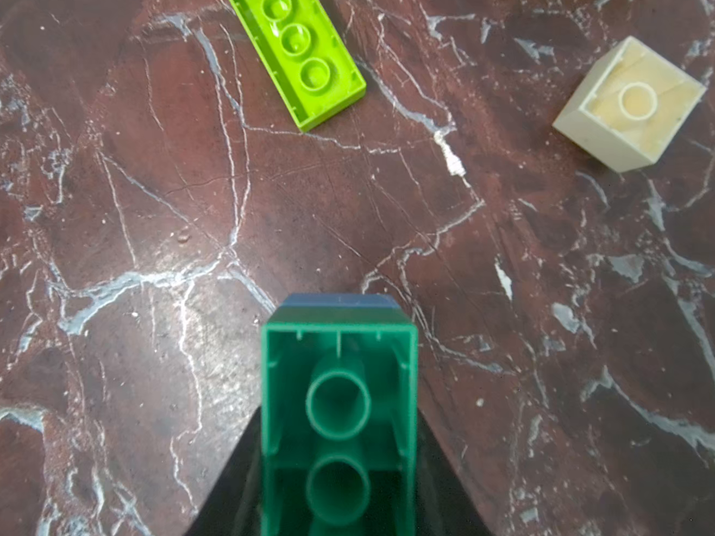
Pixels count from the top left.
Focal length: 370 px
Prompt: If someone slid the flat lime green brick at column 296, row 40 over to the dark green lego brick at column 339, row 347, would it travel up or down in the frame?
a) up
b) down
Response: b) down

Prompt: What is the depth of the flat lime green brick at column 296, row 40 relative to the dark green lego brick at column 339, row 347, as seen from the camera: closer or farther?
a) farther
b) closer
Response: a) farther

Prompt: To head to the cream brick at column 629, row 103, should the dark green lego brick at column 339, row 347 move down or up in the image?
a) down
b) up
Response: b) up

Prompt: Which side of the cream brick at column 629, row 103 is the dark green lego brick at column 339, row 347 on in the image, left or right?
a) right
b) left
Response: b) left

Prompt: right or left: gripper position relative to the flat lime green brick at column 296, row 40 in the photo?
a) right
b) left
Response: a) right

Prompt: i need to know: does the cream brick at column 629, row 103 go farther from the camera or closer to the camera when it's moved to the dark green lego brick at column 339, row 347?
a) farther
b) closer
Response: b) closer

